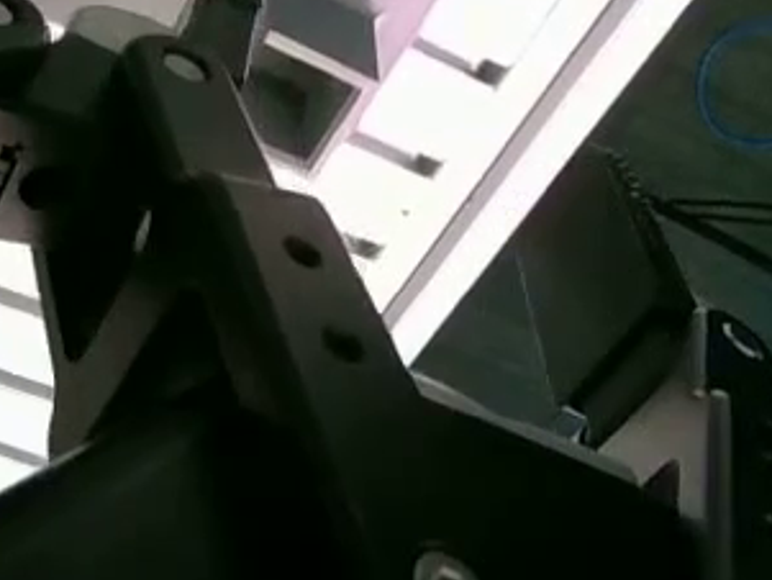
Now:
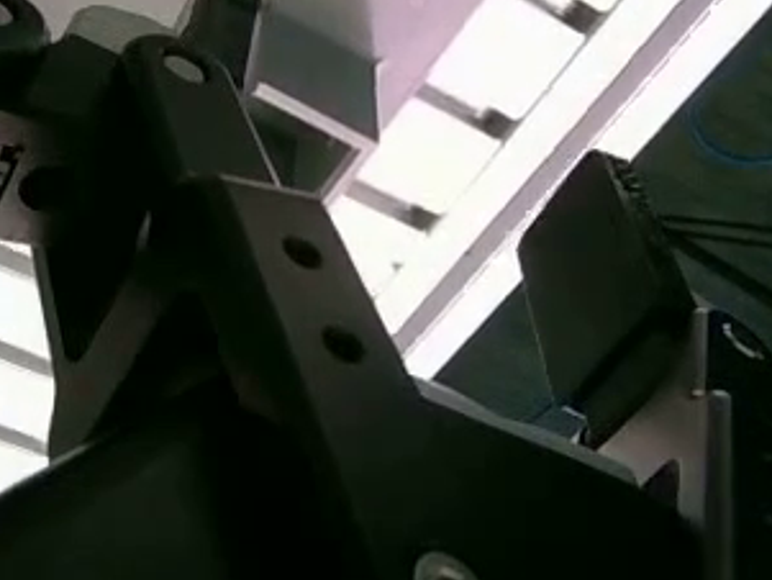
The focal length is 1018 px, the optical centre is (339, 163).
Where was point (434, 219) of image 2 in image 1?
[437, 166]
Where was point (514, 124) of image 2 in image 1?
[505, 71]
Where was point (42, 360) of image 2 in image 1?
hidden
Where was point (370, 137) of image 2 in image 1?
[372, 78]
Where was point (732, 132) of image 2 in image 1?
[739, 114]
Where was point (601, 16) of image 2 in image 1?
out of view
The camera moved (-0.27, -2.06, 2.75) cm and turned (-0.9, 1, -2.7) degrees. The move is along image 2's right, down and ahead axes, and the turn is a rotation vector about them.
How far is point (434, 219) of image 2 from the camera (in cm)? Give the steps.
Same point in image 1: (437, 166)
Lens distortion: small
Without the rotation = (437, 166) rotated by (0.9, -1, 2.7) degrees = (419, 154)
Shift in y = 154 - 219 = -65 px
Pixels from centre = 154 - 163 = -9 px
Depth = (focal length * move down - pixels from centre * move ahead) / shift = (1018 * (-2.06) - (-9) * 2.75) / (-65) = (-2097.08 - (-24.75)) / (-65) = -2072.33 / (-65) = 31.9 cm
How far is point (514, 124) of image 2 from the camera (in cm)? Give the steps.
Same point in image 1: (505, 71)
Lens distortion: small
Without the rotation = (505, 71) rotated by (0.9, -1, 2.7) degrees = (492, 63)
Shift in y = 63 - 124 = -61 px
Pixels from centre = 63 - 163 = -100 px
Depth = (focal length * move down - pixels from centre * move ahead) / shift = (1018 * (-2.06) - (-100) * 2.75) / (-61) = (-2097.08 - (-275)) / (-61) = -1822.08 / (-61) = 29.9 cm
